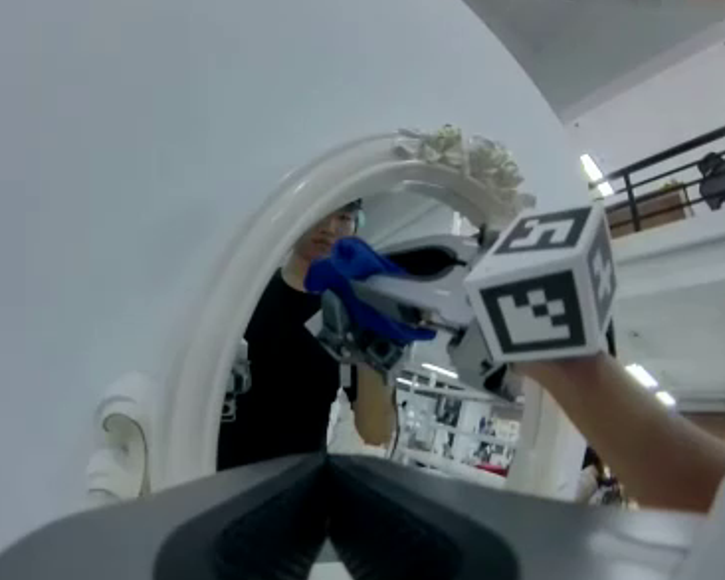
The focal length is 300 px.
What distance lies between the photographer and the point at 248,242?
0.225 meters

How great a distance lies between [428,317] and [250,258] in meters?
0.145

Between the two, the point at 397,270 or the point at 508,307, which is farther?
the point at 397,270

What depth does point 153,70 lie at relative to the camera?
21.6cm

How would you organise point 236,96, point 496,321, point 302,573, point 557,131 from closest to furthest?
point 302,573
point 496,321
point 236,96
point 557,131

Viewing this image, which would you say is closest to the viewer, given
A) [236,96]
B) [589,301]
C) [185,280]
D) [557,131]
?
[589,301]

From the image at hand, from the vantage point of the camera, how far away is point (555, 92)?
313.1 centimetres

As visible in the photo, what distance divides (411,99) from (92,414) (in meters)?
0.500

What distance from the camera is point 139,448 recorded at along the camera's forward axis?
0.523 feet

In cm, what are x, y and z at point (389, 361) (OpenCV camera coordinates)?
(3.0, 7.7, 31.9)

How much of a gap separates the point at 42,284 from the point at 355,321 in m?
0.285

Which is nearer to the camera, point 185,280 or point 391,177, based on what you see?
point 185,280

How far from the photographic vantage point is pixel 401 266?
0.902 ft

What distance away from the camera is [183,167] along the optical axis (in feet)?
0.718

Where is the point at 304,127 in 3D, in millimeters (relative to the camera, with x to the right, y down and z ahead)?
(-55, -164, 277)

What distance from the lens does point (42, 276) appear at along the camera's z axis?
0.154 meters

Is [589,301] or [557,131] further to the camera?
[557,131]

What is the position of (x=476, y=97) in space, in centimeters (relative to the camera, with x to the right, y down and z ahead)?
(21.7, -35.2, 49.6)

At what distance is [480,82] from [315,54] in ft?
1.267

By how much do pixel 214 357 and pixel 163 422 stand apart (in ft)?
0.204

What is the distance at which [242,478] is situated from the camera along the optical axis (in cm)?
7.8

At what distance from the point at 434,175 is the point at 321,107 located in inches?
6.17

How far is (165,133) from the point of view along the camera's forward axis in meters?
0.213
